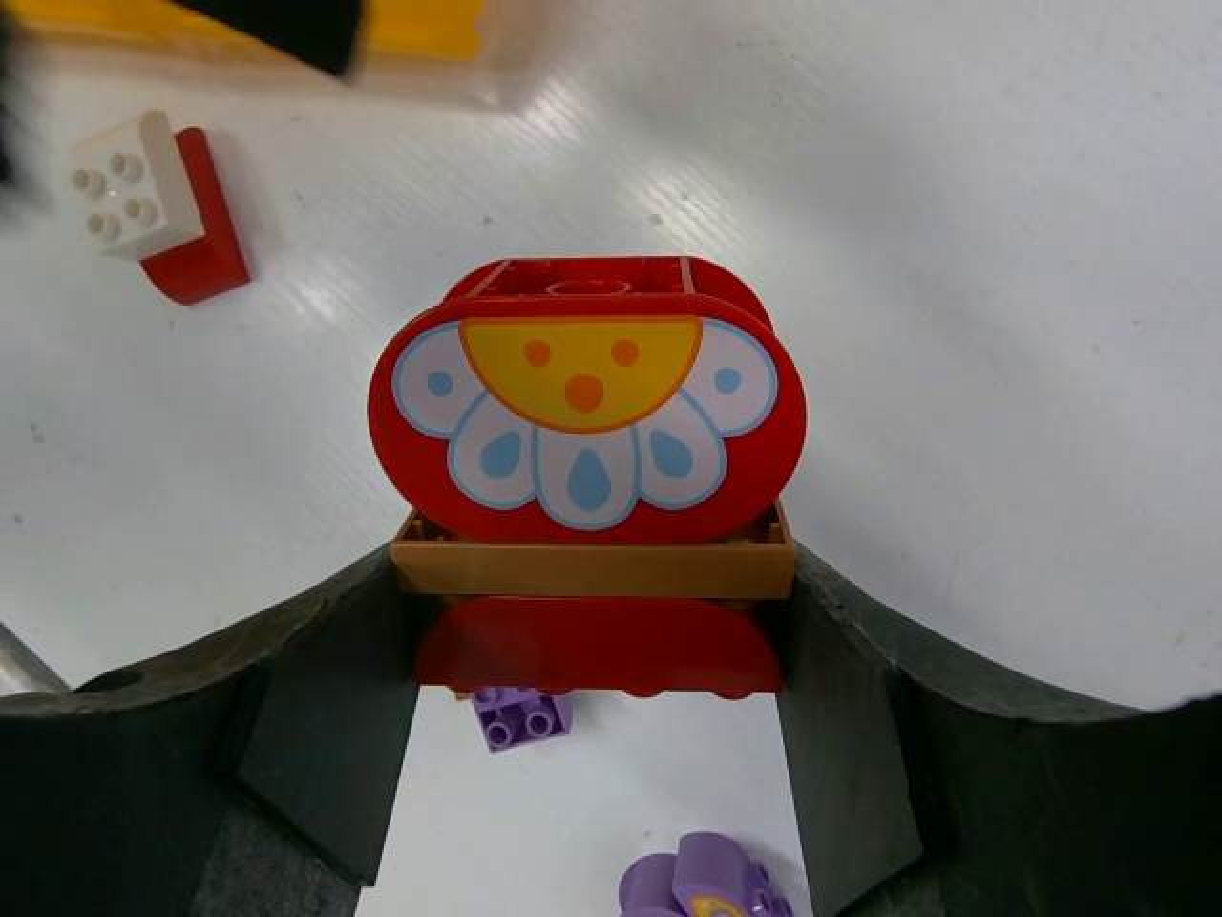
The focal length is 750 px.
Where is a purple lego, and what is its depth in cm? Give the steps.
Position in the image: (522, 717)
Edges: (479, 725), (563, 701)
Apparent size = √((563 - 479)² + (725 - 701)²) = 87 px
Real size ≈ 3.3 cm
Distance from the camera = focal length · real size / apparent size = 750 · 3.3 / 87 = 28.4 cm
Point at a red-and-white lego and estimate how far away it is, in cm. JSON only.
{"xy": [157, 207], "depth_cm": 26.2}
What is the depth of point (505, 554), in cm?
11.5
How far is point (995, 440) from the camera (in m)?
0.259
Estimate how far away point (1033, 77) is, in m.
0.246
